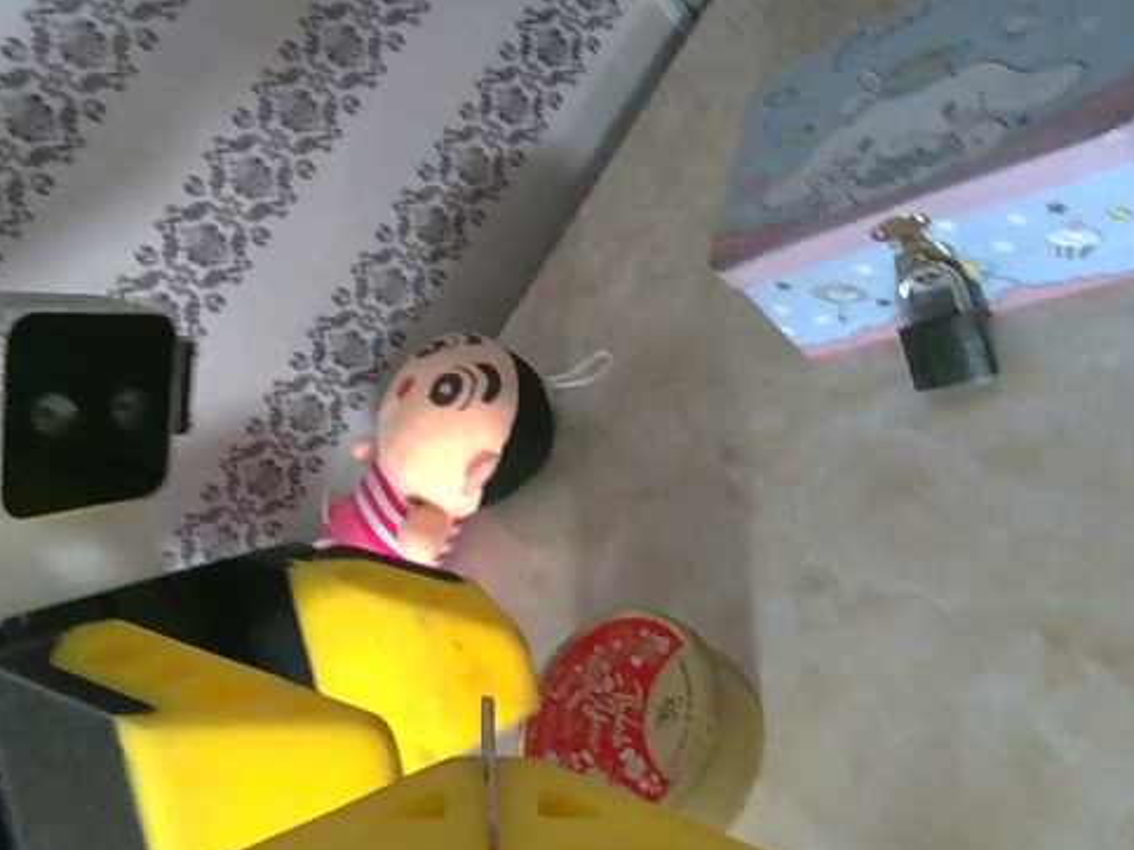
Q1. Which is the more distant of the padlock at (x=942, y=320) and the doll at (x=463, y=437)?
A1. The doll.

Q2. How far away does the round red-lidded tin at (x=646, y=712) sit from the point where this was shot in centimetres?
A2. 35.9 cm.

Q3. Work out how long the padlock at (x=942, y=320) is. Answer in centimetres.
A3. 4.9 cm.

